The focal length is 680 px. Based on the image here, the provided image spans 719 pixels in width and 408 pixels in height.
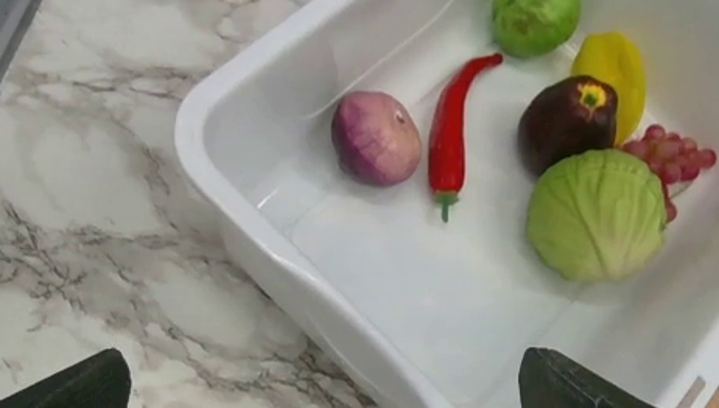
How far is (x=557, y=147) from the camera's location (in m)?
0.521

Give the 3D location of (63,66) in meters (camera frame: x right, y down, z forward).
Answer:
(-0.226, -0.104, 0.523)

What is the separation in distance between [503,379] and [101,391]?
40.6cm

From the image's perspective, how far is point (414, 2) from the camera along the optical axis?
51.3 centimetres

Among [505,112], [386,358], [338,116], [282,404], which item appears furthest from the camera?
[505,112]

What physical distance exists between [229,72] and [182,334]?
0.609 feet

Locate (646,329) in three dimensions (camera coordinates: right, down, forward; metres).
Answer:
(0.203, 0.089, 0.471)

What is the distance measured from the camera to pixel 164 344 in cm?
45.1

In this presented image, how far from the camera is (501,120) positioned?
587 mm

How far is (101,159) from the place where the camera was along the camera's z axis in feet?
1.633

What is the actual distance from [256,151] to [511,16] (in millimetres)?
257

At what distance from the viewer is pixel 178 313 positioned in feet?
1.515

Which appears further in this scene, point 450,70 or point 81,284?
point 450,70

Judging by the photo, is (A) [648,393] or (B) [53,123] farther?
(B) [53,123]

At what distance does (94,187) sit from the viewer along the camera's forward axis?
48.7cm

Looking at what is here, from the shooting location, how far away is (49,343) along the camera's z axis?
436 mm

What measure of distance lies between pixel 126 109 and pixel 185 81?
51 millimetres

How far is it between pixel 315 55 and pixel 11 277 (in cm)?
25.1

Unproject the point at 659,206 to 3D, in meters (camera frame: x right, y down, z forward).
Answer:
(0.211, 0.002, 0.477)

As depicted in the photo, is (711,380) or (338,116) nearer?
(711,380)

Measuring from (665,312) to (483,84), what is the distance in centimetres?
24.5

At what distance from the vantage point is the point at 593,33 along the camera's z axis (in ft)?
1.973

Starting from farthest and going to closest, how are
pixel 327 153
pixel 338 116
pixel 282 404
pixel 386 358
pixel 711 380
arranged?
pixel 327 153 → pixel 338 116 → pixel 282 404 → pixel 711 380 → pixel 386 358
